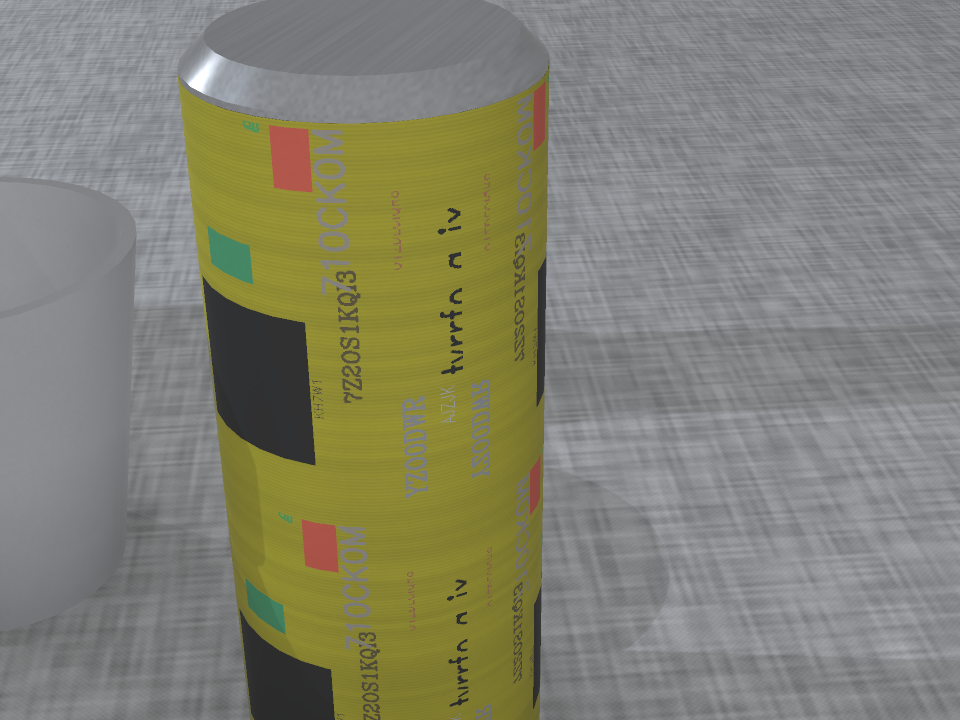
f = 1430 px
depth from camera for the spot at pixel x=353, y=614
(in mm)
The spot at pixel x=353, y=614 has a depth from the camera of 221 mm.
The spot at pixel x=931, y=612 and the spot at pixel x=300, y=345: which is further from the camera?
In this photo, of the spot at pixel x=931, y=612 and the spot at pixel x=300, y=345, the more distant one is the spot at pixel x=931, y=612.
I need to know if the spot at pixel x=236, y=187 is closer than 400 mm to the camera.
Yes
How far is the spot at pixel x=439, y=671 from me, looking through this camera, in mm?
The distance from the camera to the spot at pixel x=439, y=671 is 229 mm.
